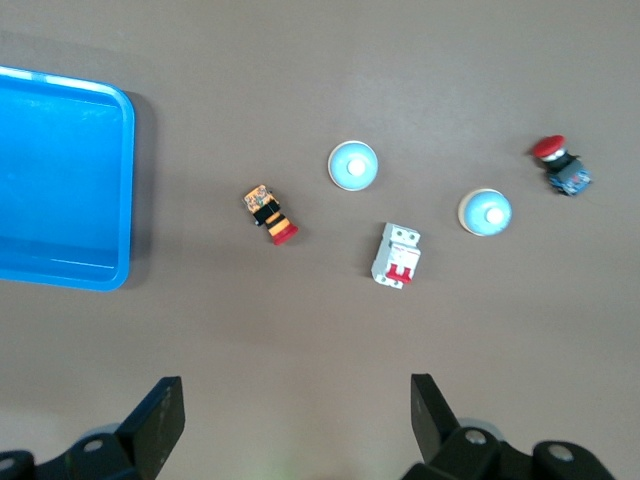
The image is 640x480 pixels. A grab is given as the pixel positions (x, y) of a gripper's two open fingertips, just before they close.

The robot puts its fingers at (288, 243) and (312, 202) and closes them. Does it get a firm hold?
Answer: No

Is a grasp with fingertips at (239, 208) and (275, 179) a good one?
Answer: Yes

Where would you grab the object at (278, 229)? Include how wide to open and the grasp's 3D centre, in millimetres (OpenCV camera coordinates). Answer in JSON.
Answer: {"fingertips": [[252, 226], [288, 200]], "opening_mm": 59, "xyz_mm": [-68, -36, 511]}

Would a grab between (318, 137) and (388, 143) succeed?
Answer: No

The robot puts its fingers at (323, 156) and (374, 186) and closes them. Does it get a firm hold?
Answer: Yes

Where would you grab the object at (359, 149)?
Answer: [[335, 192], [368, 137]]

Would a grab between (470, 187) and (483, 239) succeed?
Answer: Yes

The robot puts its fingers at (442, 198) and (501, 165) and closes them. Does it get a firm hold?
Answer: No

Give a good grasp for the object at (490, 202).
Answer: [[469, 239], [496, 183]]

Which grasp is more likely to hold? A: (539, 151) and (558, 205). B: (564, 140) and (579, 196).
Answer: B

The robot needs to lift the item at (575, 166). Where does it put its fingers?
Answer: [[540, 179], [576, 152]]

